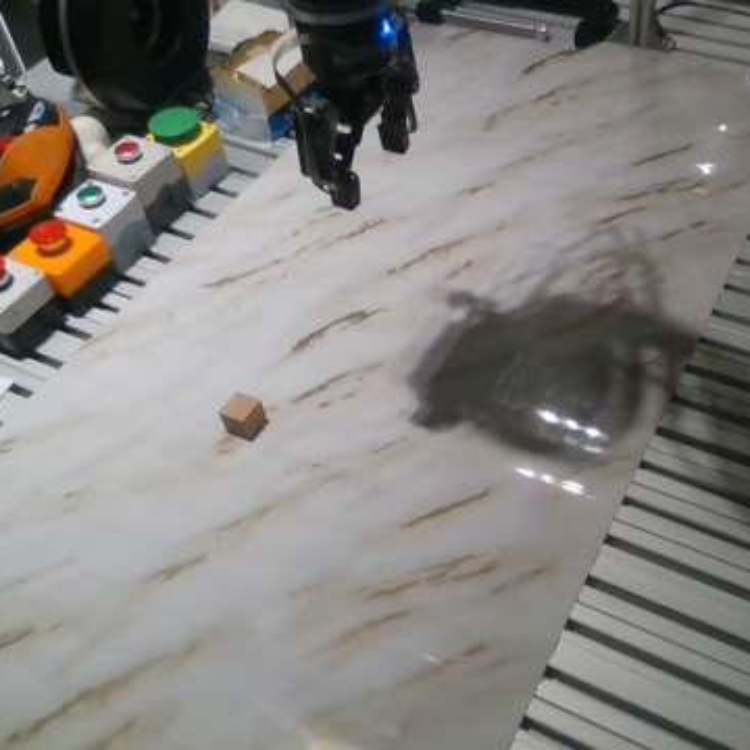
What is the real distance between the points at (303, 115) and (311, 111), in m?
0.007
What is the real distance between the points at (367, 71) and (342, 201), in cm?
11.5
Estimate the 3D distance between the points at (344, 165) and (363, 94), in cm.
5.8
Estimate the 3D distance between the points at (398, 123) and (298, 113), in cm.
13.0
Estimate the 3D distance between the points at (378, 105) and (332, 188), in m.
0.080
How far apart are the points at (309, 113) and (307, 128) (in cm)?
1.1
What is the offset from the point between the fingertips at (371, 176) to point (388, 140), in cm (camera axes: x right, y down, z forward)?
1.2, -3.7, 2.1
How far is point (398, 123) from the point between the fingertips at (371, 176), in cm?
5.2
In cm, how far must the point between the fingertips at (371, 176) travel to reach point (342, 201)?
5.6
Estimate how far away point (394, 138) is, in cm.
86.4
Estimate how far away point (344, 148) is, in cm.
77.5
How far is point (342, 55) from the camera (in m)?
0.721
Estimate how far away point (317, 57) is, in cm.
72.8
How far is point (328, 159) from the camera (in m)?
0.757
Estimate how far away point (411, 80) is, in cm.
83.4
